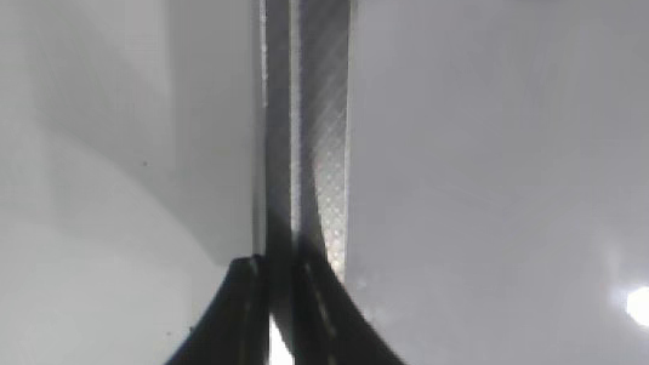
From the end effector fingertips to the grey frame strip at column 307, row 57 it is 5 cm.
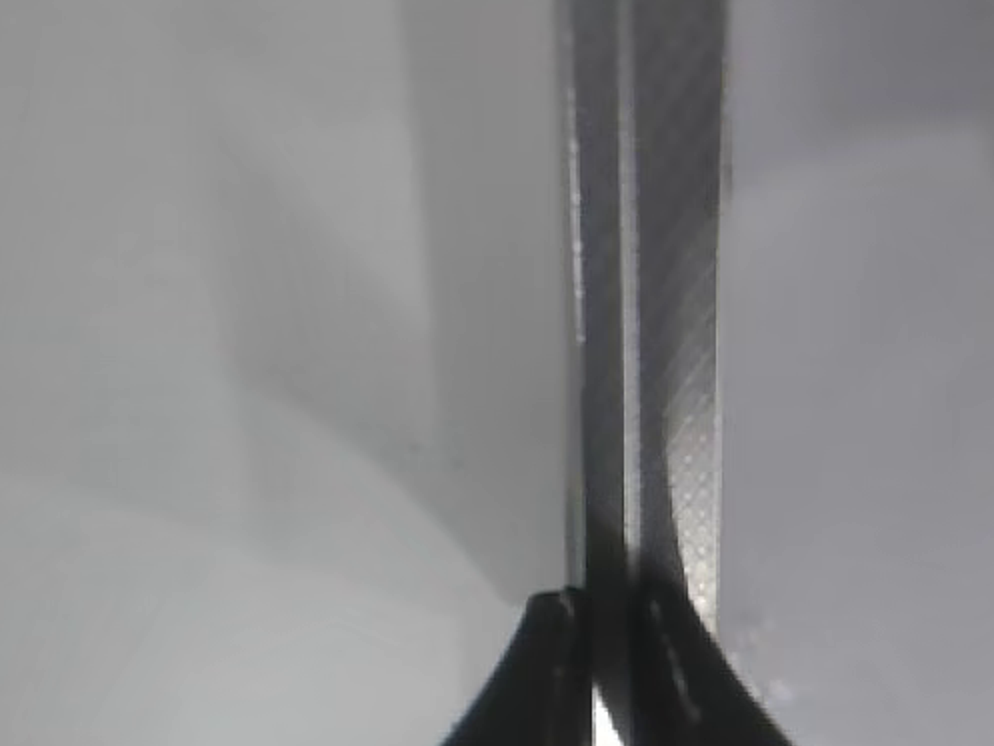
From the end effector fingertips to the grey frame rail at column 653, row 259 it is 5 cm.
